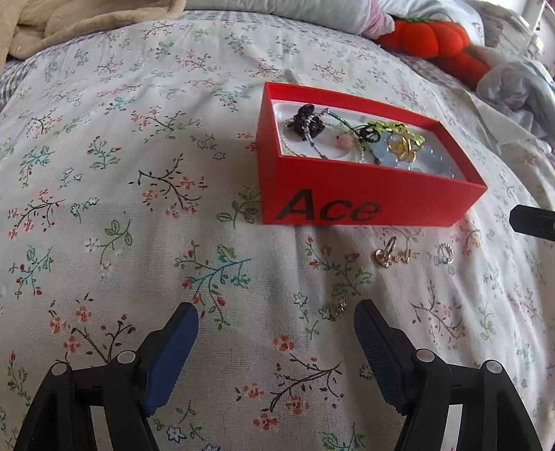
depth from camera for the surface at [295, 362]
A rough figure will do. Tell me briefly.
From the lens, the surface at [295, 362] is about 0.12m away.

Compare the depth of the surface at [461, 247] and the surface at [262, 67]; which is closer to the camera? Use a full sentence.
For the surface at [461, 247] versus the surface at [262, 67], closer to the camera is the surface at [461, 247].

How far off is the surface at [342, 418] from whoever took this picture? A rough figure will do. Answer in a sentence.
The distance between the camera and the surface at [342, 418] comes out to 0.11m.

